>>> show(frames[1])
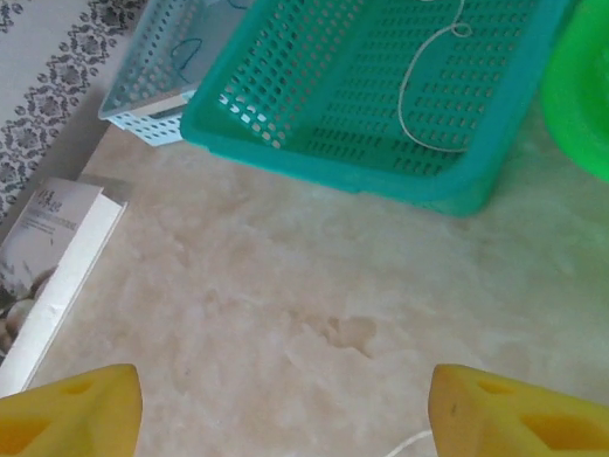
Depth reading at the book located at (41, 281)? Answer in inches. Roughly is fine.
20

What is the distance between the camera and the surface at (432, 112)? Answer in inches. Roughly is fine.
15

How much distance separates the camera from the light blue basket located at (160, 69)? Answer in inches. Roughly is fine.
24

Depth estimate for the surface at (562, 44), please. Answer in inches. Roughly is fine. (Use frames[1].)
9

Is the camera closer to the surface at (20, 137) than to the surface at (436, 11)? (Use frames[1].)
no

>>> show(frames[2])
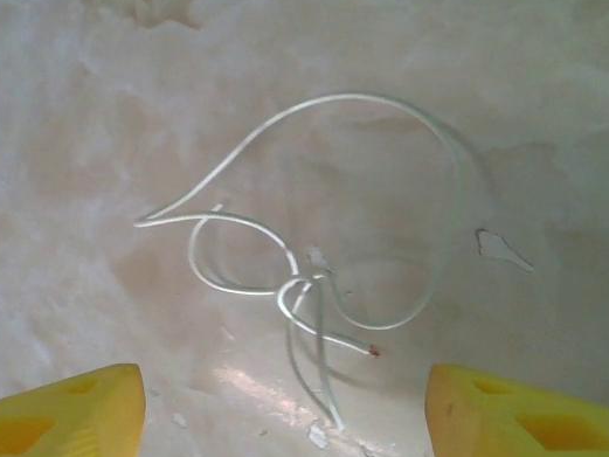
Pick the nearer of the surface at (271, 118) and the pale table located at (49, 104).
surface at (271, 118)

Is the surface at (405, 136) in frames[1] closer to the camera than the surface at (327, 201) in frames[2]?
no

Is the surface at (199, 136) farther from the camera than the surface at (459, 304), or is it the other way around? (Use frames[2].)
surface at (199, 136)

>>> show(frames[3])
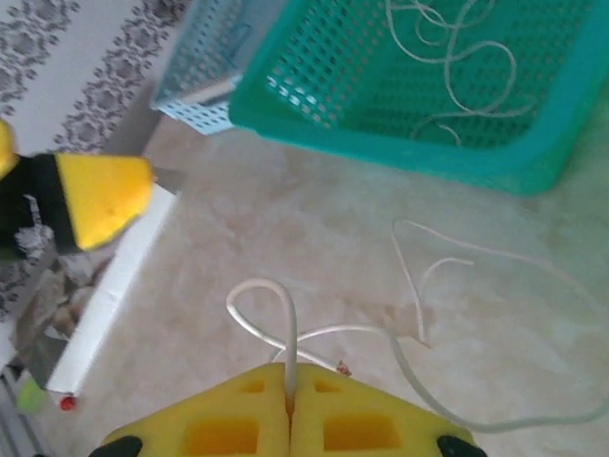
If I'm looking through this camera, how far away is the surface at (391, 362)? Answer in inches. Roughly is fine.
12

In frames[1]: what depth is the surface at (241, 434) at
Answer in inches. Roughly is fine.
14

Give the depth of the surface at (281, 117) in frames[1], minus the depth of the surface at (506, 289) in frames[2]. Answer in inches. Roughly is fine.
12

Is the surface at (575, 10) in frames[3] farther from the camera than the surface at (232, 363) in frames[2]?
yes

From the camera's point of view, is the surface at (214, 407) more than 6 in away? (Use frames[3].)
no

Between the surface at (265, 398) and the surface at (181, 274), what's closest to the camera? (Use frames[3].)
surface at (265, 398)

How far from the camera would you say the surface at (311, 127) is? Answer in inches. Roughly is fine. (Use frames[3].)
12

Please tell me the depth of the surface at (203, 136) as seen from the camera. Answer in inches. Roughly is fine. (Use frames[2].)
7

